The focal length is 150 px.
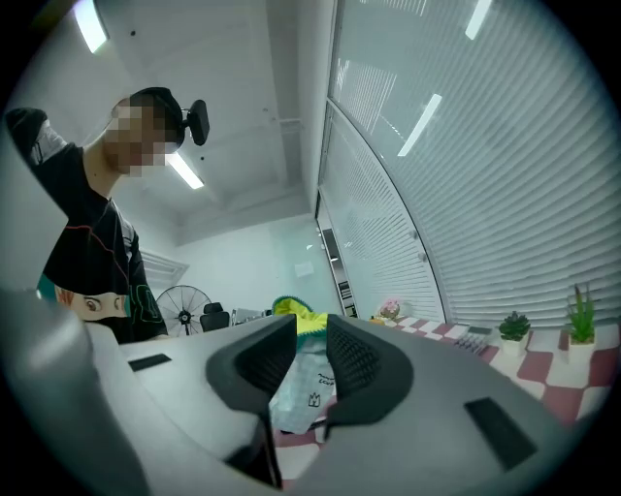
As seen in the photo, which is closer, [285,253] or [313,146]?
[313,146]

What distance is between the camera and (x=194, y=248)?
2553mm

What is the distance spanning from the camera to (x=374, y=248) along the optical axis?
2.981 ft

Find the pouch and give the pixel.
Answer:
(302, 373)

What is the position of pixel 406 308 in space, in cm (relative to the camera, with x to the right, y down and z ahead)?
(50.3, 33.7, 66.4)

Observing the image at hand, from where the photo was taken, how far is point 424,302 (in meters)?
0.530

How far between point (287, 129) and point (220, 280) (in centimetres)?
275.2

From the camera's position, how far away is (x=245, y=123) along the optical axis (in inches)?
65.61

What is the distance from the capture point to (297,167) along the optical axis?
2783mm

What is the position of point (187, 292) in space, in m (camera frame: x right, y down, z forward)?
(-1.586, 0.604, 1.510)

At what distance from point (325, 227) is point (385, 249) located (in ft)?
6.363

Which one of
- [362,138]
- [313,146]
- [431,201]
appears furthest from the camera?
[313,146]

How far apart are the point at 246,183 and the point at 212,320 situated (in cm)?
268.1

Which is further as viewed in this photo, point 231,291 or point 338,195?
point 231,291

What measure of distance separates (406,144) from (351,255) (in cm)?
99.5

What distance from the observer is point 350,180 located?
100.7cm

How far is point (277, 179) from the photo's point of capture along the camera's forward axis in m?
2.943

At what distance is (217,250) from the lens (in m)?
2.553
